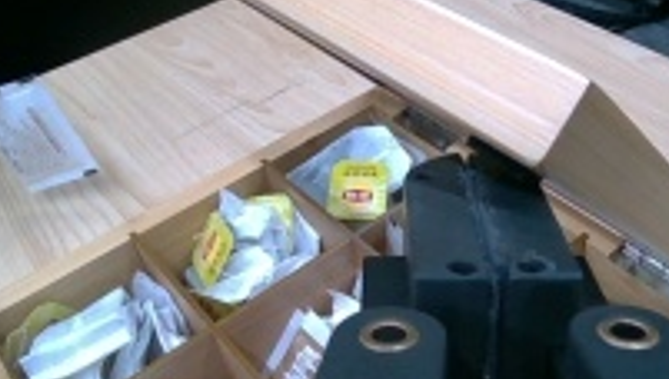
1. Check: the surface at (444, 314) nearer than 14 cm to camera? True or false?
True.
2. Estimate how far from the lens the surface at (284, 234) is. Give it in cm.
33.6 cm.
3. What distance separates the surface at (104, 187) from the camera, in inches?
18.6 in.
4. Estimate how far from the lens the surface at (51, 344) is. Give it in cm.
29.0 cm.
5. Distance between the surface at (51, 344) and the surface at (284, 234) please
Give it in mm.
104 mm.
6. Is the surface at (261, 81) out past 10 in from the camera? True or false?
True.
